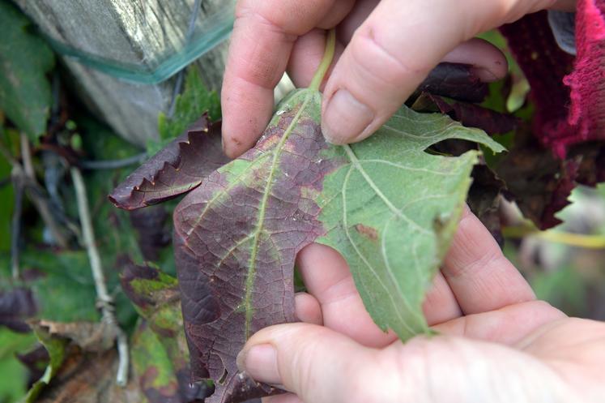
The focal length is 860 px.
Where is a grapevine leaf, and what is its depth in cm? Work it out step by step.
Location: (291, 218)
Endpoints: (184, 306), (480, 130)
Apparent span = √((480 - 184)² + (306 - 130)²) = 344 px
Real span ≈ 9.7 cm
Distance from the camera = focal length · real span / apparent span = 860 · 9.7 / 344 = 24.2 cm
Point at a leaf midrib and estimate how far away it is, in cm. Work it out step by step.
Location: (262, 216)
Endpoints: (245, 338), (308, 90)
Apparent span = √((308 - 245)² + (338 - 90)²) = 256 px
Real span ≈ 7.2 cm
Distance from the camera = focal length · real span / apparent span = 860 · 7.2 / 256 = 24.2 cm
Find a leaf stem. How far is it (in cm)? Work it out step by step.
Location: (100, 276)
Endpoints: (72, 167), (125, 383)
Apparent span = √((125 - 72)² + (383 - 167)²) = 222 px
Real span ≈ 8.0 cm
Distance from the camera = focal length · real span / apparent span = 860 · 8.0 / 222 = 31.0 cm
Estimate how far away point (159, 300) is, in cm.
26.8
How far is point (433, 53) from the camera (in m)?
0.22
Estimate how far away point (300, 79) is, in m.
0.27
